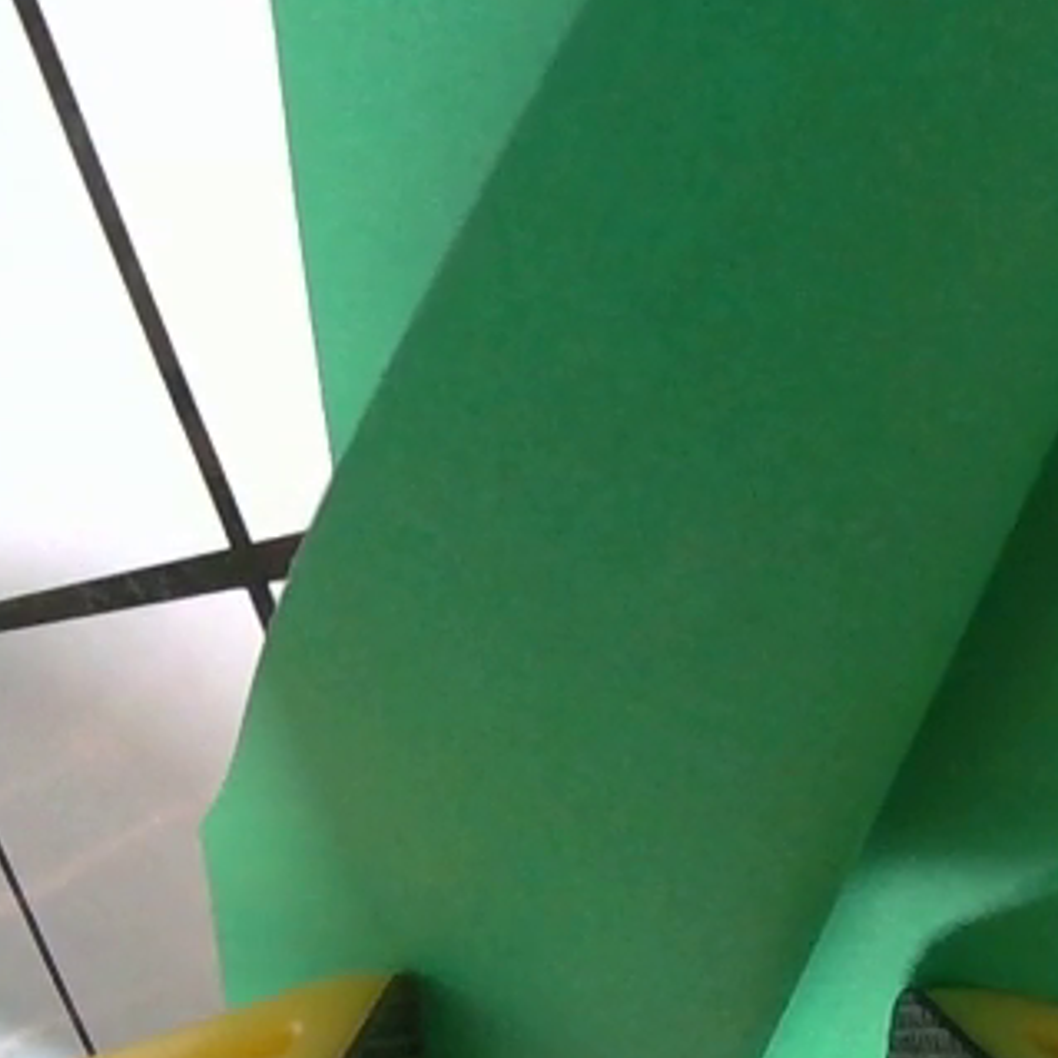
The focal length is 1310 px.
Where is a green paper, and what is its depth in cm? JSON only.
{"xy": [691, 462], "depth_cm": 7.3}
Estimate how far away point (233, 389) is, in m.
0.12
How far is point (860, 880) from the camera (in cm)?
8.6
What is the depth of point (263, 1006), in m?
0.08
